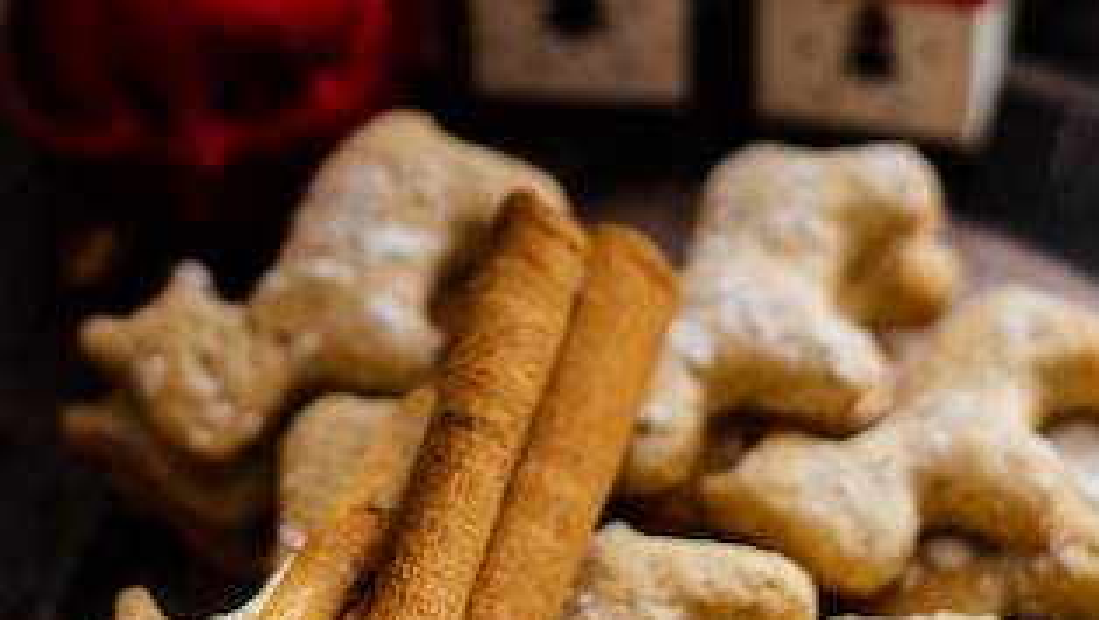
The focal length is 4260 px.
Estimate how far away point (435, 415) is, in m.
0.550
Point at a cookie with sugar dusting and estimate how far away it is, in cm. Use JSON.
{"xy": [971, 471], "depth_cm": 56.2}
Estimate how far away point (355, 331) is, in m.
0.573
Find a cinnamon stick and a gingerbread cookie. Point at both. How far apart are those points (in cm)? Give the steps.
Cinnamon stick: pixel (540, 541), depth ≈ 54.2 cm
Gingerbread cookie: pixel (320, 292), depth ≈ 57.7 cm
Gap across the image ≈ 4.4 cm
Depth gap = 57.7 − 54.2 = 3.5 cm
Total distance = √(gap across the image² + depth gap²) = √(4.4² + 3.5²) = 5.6 cm
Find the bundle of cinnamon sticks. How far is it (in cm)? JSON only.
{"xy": [474, 513], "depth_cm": 53.8}
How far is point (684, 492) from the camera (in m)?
0.571
